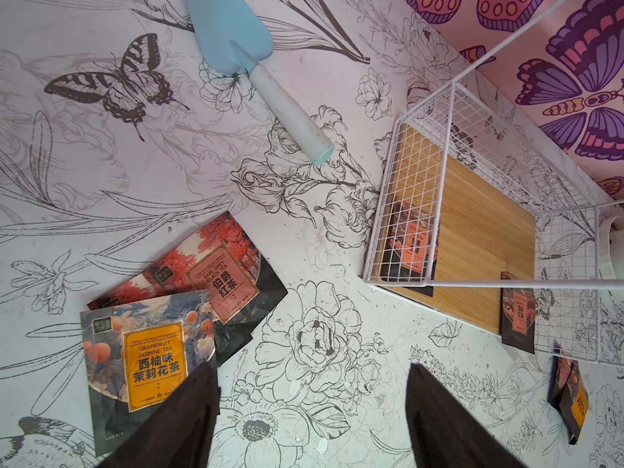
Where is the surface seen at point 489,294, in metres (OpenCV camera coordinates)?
(0.235, 0.074, 0.346)

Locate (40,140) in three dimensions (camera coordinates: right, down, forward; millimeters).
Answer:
(-189, -62, 183)

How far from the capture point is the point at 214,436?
20.6 cm

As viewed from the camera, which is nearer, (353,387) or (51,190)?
(51,190)

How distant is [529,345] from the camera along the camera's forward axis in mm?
362

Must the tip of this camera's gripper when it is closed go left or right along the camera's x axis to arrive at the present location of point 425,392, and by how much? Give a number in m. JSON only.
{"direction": "right", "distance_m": 0.034}

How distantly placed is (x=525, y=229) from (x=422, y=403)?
0.444 meters

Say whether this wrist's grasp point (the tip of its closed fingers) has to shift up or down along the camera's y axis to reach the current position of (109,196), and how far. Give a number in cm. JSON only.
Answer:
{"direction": "up", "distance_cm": 7.5}

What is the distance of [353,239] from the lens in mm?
282

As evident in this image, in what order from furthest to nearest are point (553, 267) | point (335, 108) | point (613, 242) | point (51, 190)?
point (613, 242)
point (553, 267)
point (335, 108)
point (51, 190)

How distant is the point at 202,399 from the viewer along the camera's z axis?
0.083m

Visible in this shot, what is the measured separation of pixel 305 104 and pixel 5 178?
24.1 centimetres

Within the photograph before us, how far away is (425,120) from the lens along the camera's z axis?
35.9 cm

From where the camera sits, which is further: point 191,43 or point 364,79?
point 364,79

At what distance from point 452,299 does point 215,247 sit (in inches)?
10.85

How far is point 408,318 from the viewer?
0.987 ft

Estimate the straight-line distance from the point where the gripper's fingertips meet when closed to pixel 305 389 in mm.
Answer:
167

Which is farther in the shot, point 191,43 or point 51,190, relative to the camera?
point 191,43

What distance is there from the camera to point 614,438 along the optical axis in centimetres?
46.2

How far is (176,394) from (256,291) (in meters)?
0.148

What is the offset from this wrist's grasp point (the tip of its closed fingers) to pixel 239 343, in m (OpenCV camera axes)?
(-0.060, 0.035, 0.121)

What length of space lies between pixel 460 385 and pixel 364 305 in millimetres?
170

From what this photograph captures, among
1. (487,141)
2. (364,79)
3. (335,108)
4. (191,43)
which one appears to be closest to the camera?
(191,43)

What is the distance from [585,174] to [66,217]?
0.842m

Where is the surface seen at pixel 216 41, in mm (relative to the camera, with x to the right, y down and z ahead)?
(-88, -166, 239)

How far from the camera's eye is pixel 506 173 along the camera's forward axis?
1.379 ft

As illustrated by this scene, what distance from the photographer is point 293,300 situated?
0.247 m
